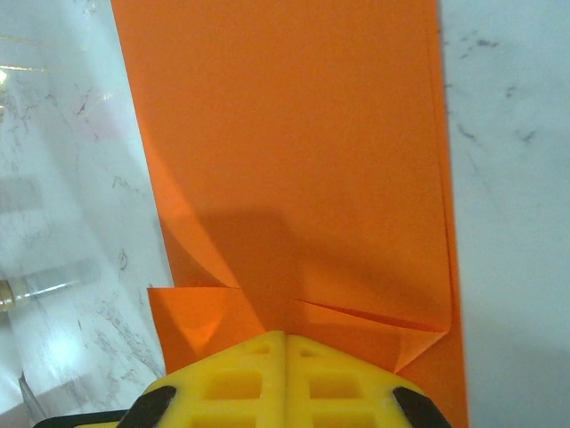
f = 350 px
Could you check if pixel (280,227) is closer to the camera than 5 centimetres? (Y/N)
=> N
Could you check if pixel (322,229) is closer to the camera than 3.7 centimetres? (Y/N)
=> N
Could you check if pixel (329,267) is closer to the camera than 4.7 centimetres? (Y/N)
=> N
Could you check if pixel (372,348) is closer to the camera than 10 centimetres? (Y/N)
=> Y
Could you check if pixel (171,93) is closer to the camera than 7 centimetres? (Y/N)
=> N
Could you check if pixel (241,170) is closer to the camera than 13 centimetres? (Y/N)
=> Y
